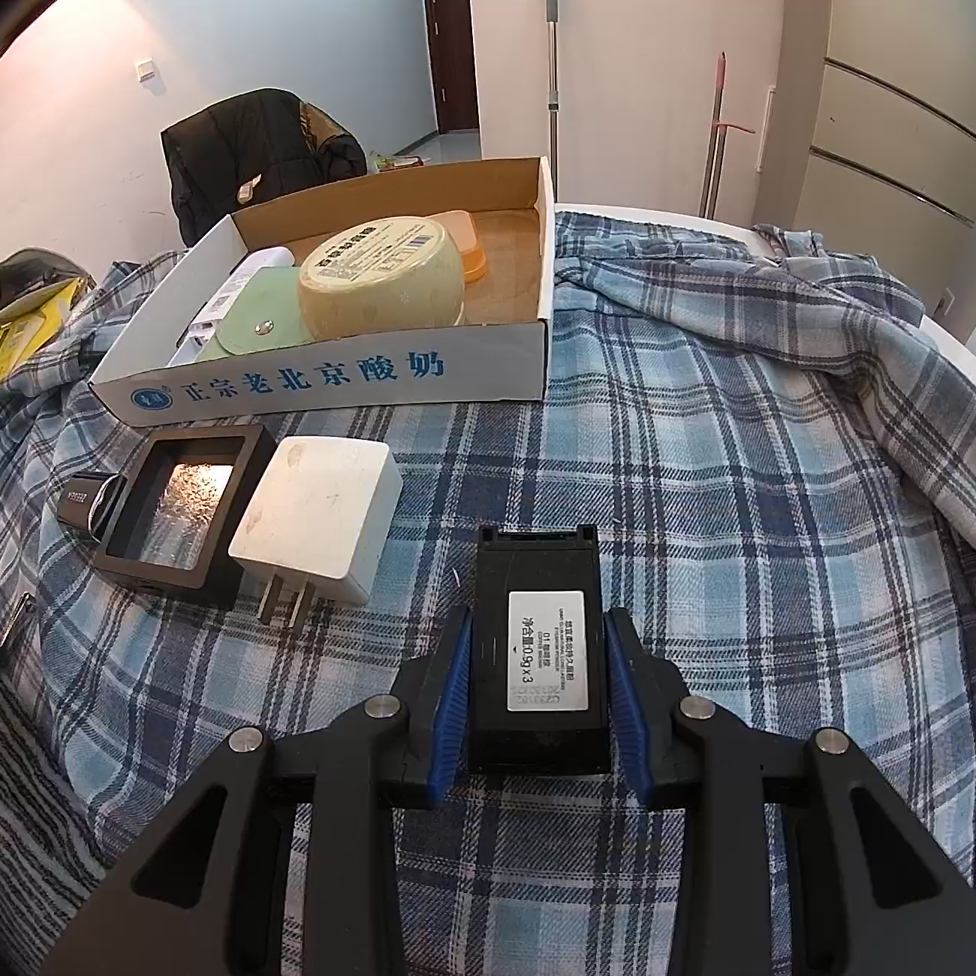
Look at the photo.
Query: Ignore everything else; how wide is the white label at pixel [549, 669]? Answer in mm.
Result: About 19 millimetres.
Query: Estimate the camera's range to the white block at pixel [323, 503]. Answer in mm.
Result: About 129 millimetres.
